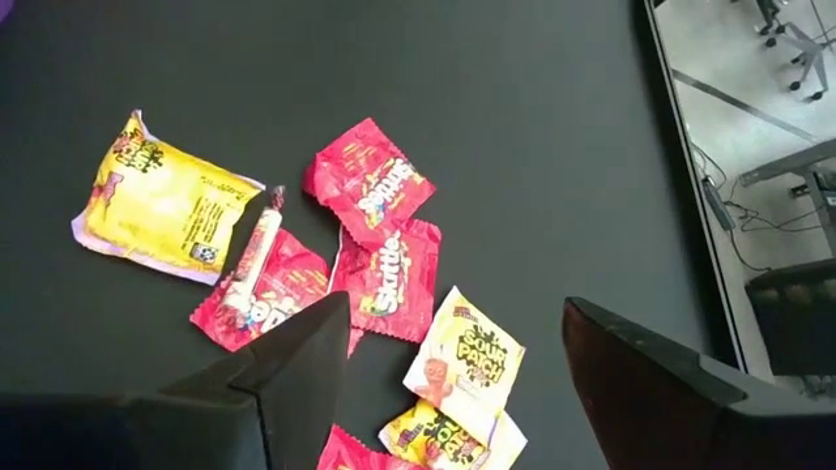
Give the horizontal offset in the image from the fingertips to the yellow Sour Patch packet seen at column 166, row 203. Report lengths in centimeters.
left: 14.2 centimeters
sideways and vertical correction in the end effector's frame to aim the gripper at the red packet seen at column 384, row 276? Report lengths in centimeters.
left: 3.5 centimeters / down: 6.1 centimeters
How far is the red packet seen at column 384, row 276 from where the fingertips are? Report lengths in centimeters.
about 16.1 centimeters
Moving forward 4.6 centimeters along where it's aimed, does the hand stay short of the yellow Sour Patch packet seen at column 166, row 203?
yep
